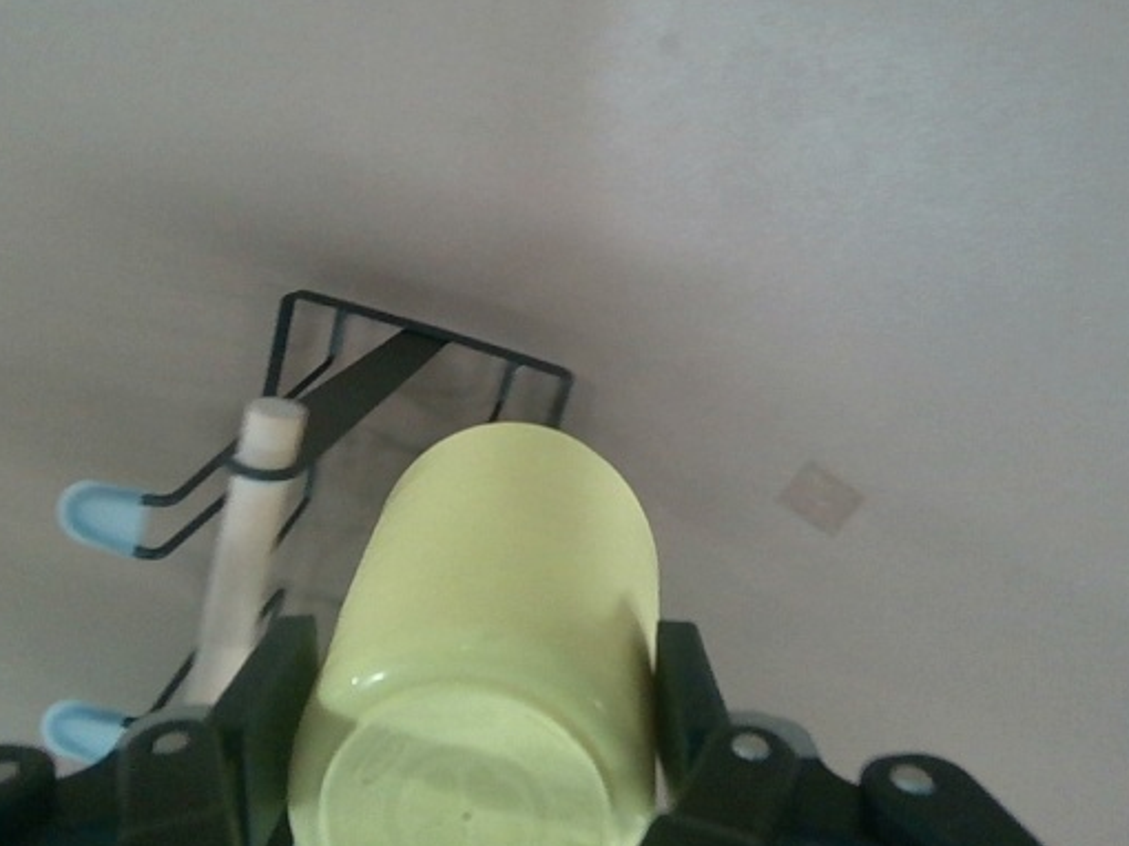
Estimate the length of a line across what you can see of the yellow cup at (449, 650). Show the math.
Real span ≈ 5.3 cm
Edge pixels: (330, 650), (656, 650)
Span in the image = 656 - 330 = 326 px
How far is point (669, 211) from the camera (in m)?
0.353
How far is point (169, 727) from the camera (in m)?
0.117
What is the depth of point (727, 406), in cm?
36.6
